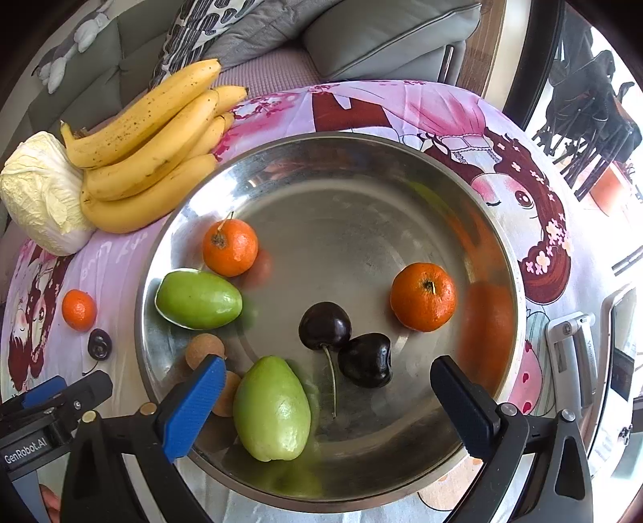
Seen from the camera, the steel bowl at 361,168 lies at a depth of 16 centimetres.
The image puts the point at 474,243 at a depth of 13 centimetres.
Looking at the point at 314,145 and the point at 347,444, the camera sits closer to the point at 347,444.
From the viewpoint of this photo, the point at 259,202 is 17 centimetres away.
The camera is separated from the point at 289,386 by 11 centimetres.
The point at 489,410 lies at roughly 6 centimetres from the camera.
